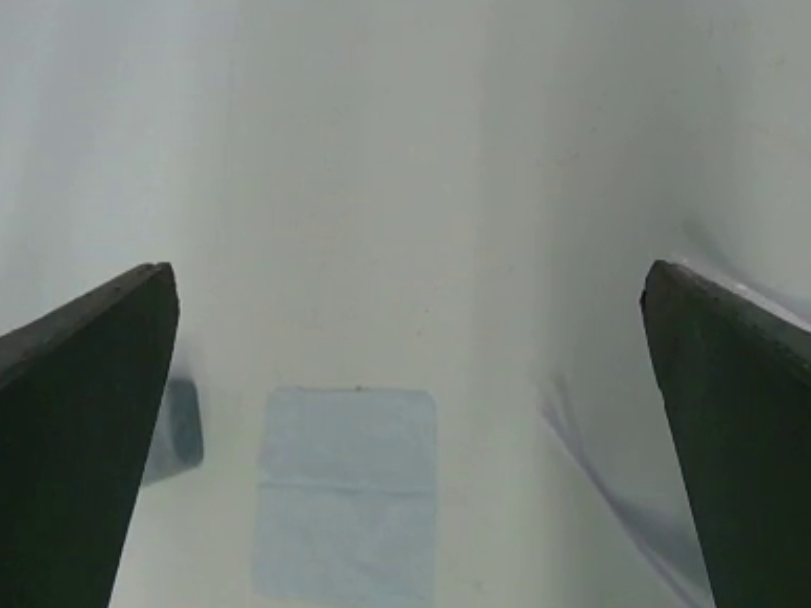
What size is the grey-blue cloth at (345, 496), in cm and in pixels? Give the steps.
Physical span: about 13.6 cm
Opposite edges: (343, 605), (347, 390)
Span in the image = sqrt((347 - 343)^2 + (605 - 390)^2) = 215 px
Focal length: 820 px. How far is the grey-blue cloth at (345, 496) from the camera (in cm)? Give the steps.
Distance = focal length * physical span / span in the image = 820 * 13.6 / 215 = 51.9 cm
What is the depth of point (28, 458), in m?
0.093
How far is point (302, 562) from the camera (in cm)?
54.6
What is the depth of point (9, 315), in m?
0.768
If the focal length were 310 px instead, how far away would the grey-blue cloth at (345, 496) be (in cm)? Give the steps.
Distance = focal length * physical span / span in the image = 310 * 13.6 / 215 = 19.6 cm
